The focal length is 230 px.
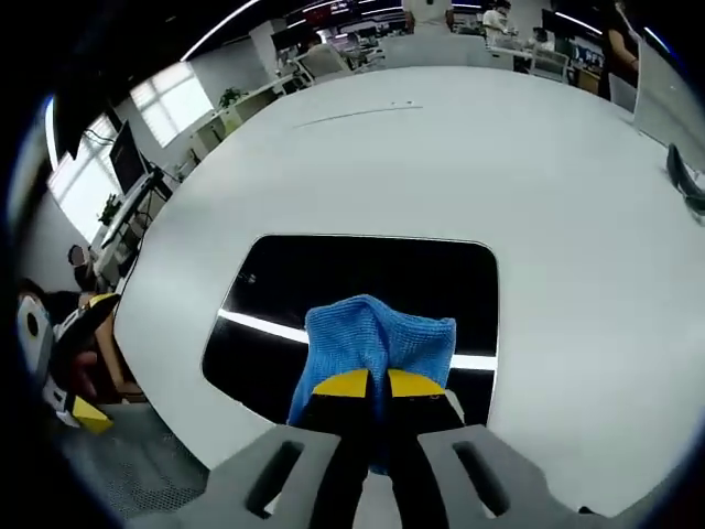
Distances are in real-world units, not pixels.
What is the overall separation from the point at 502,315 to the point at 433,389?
0.249ft

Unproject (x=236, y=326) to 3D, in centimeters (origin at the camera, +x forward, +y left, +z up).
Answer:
(17.4, 11.2, -5.0)

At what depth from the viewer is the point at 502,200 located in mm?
183

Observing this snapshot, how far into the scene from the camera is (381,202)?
216 millimetres

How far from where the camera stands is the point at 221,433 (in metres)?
0.123

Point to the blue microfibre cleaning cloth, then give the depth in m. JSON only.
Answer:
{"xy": [377, 337], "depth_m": 0.108}

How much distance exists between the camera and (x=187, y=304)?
21.2 cm

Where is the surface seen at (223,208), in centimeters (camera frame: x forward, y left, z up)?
(31.0, 22.8, 9.5)

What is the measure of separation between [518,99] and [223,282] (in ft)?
2.132

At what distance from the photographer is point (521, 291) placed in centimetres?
13.5

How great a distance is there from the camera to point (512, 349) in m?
0.116

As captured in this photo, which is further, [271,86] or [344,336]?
[271,86]

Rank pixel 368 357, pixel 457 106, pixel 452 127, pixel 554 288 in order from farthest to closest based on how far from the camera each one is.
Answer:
1. pixel 457 106
2. pixel 452 127
3. pixel 554 288
4. pixel 368 357

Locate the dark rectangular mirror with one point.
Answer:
[364, 281]

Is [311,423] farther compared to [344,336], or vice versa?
[344,336]

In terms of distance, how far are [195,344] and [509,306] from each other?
0.276 metres

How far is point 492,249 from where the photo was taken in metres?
0.158

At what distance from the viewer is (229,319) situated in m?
0.180

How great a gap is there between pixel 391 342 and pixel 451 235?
109 millimetres
